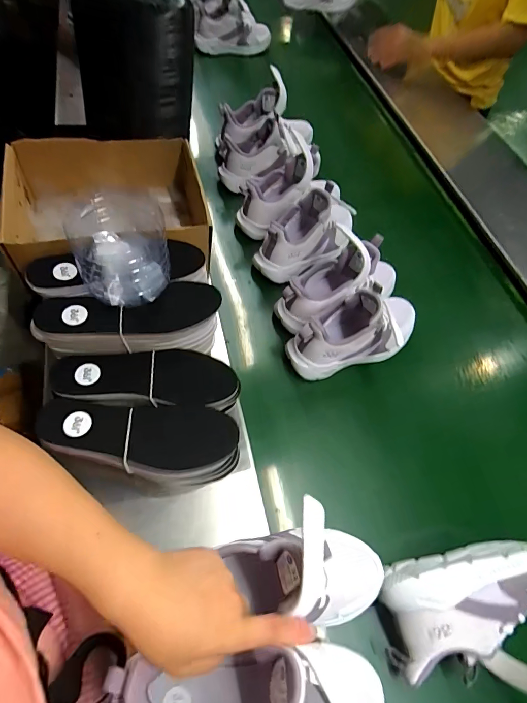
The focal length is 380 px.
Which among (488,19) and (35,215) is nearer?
(35,215)

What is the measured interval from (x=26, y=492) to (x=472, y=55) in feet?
4.823

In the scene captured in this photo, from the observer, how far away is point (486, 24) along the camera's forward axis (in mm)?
1022

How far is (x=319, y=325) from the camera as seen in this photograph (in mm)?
494

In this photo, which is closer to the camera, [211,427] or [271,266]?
[211,427]

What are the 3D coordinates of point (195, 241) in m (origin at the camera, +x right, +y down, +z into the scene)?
(-0.094, -0.152, 0.526)

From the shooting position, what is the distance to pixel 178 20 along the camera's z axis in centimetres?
51.8

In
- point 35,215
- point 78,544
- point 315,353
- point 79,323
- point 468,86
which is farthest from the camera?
point 468,86

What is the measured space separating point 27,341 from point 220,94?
2.693 ft

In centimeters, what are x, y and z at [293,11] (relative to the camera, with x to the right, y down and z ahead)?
(8.6, -96.6, 108.4)

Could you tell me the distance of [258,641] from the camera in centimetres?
26.6

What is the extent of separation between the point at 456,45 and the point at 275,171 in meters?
0.814

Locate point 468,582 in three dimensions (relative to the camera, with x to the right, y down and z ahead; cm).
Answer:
(20.5, 23.1, 38.1)

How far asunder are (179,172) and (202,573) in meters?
0.595

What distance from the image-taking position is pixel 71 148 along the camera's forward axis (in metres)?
0.575

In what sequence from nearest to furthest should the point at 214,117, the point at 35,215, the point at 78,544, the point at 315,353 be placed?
the point at 78,544, the point at 315,353, the point at 35,215, the point at 214,117

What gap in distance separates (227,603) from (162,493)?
0.584ft

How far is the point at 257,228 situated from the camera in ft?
2.203

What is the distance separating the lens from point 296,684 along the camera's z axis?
258 mm

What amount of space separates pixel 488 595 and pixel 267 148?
730mm

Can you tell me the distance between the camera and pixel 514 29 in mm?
1009

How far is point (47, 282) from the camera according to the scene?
45.7cm

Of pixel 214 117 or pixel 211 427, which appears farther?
pixel 214 117
